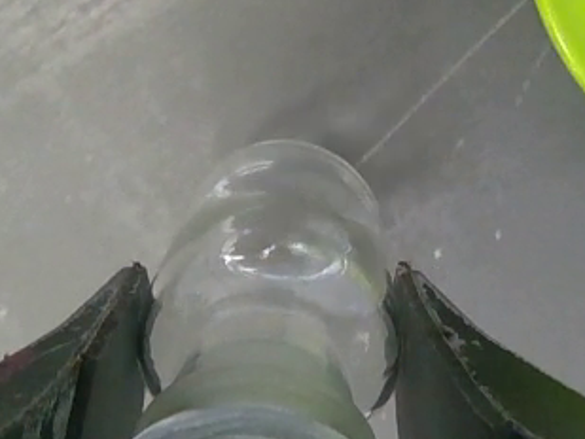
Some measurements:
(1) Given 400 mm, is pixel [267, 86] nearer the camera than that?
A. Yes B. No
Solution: A.
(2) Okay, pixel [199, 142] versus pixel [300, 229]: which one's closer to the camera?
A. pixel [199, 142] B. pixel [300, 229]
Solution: B.
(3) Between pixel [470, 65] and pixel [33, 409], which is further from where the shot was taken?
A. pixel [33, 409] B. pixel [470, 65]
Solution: B.
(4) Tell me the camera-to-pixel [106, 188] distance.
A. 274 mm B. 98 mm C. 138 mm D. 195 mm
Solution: D.
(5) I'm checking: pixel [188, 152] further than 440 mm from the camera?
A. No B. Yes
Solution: A.
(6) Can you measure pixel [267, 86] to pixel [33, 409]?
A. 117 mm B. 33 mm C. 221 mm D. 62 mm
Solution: A.
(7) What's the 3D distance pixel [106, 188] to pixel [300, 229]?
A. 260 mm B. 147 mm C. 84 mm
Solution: C.
